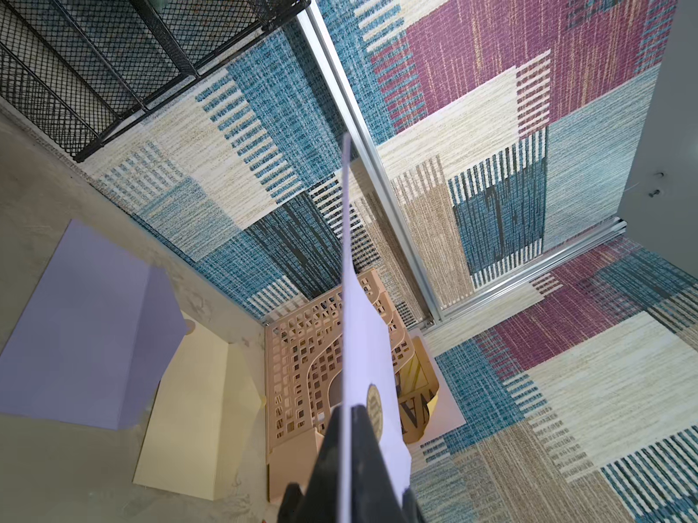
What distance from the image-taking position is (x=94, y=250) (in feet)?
1.252

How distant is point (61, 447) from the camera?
0.262 meters

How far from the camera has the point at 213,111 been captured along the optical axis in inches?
16.28

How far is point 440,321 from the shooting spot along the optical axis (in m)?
0.867

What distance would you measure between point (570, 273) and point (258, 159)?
2.737 feet

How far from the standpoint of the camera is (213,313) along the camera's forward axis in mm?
540

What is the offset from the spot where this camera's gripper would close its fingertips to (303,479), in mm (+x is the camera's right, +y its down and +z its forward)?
(-68, 252, 343)

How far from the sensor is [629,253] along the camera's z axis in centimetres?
75.0

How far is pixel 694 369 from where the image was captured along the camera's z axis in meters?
0.572

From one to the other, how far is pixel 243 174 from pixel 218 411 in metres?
0.343

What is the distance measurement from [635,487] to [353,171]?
73.6 cm

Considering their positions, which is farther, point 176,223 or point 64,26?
point 176,223

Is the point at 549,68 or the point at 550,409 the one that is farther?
the point at 550,409

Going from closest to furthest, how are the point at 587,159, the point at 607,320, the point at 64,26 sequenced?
the point at 64,26, the point at 587,159, the point at 607,320

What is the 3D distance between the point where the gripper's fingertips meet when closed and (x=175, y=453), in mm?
363

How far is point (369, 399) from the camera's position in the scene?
0.107 m

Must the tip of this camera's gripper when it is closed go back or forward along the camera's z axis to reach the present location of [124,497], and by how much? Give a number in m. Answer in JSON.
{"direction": "forward", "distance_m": 0.190}

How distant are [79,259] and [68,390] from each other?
149mm

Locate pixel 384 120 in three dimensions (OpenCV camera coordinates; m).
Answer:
(0.059, -0.221, 0.479)

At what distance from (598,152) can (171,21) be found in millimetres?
816

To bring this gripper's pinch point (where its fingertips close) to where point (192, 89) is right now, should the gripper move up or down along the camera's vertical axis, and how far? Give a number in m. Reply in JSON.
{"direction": "up", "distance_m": 0.266}

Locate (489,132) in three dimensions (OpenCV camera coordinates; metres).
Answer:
(0.263, -0.226, 0.538)

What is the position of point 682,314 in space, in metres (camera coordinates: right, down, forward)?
(0.723, 0.108, 0.627)

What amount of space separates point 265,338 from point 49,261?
1.308 feet

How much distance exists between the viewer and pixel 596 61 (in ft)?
1.631

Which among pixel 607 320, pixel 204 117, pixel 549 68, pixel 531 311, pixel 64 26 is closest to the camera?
pixel 64 26

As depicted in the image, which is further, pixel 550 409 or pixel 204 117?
pixel 550 409
